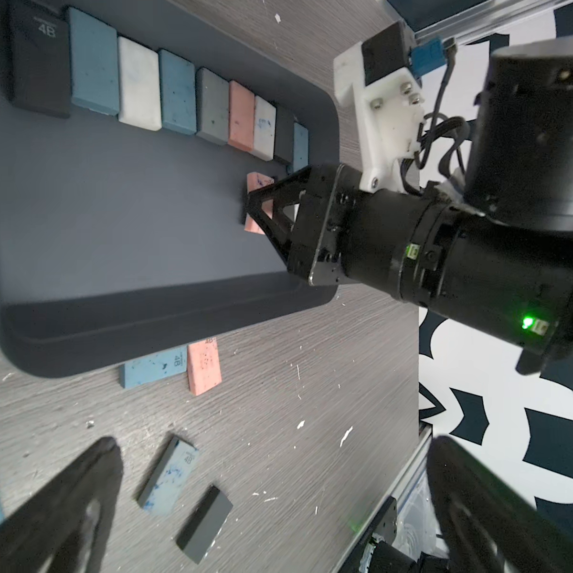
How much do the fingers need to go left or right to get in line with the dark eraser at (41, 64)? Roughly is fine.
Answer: 4 inches to the left
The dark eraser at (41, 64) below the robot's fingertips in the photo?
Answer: no
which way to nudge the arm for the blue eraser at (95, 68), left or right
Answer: left
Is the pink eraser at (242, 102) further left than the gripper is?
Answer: yes
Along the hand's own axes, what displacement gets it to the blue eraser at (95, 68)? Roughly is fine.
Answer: 4 inches to the left, 4 inches up and 6 inches forward
